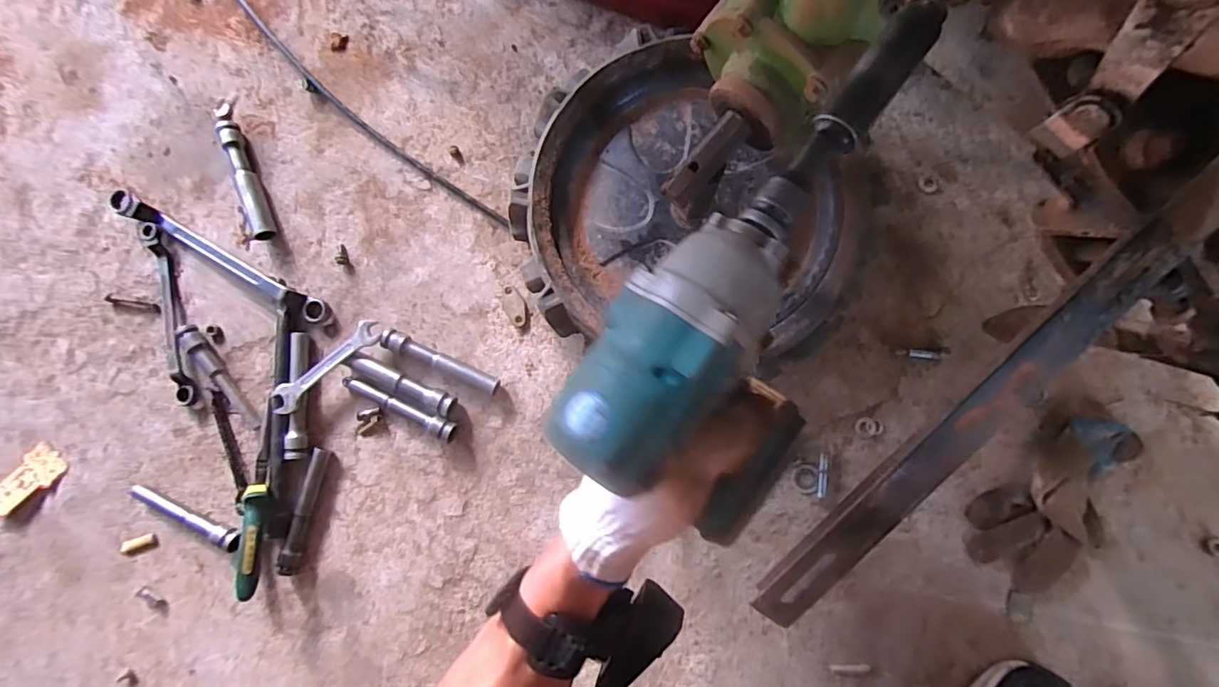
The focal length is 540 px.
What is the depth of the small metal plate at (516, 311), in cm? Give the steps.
Edge pixels: (504, 287), (526, 327)
Actual span across the view ≈ 4.8 cm
Apparent span = √((526 − 504)² + (327 − 287)²) = 46 px
Depth = focal length × actual span ÷ apparent span = 540 × 4.8 ÷ 46 = 56.3 cm
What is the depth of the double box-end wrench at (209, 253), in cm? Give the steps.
Edge pixels: (109, 201), (331, 324)
Actual span across the view ≈ 26.8 cm
Apparent span = √((331 − 109)² + (324 − 201)²) = 254 px
Depth = focal length × actual span ÷ apparent span = 540 × 26.8 ÷ 254 = 57.0 cm
